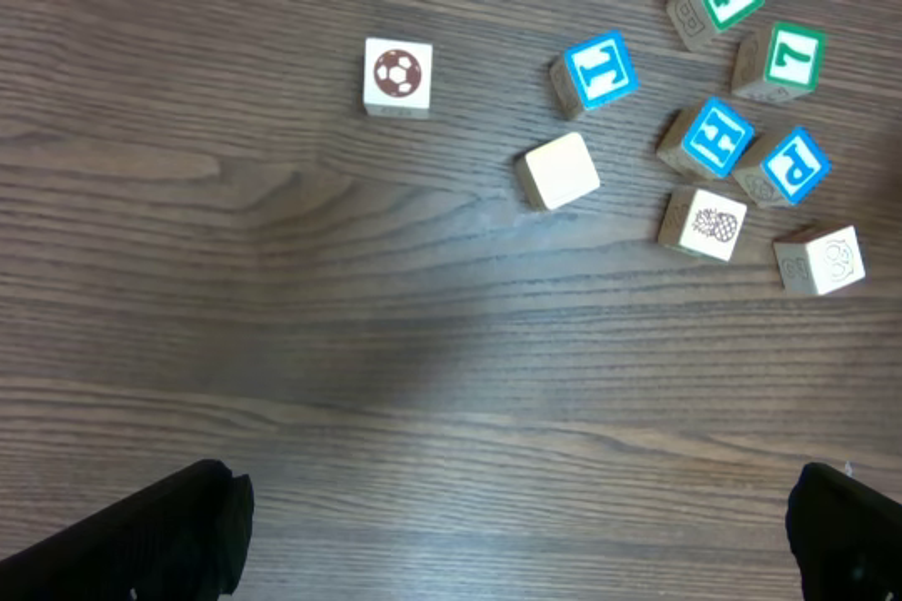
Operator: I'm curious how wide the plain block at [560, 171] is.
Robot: 3.8 centimetres
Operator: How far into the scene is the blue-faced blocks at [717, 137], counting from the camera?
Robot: 27.4 centimetres
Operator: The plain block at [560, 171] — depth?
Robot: 26.4 centimetres
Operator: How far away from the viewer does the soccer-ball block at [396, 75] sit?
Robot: 24.8 centimetres
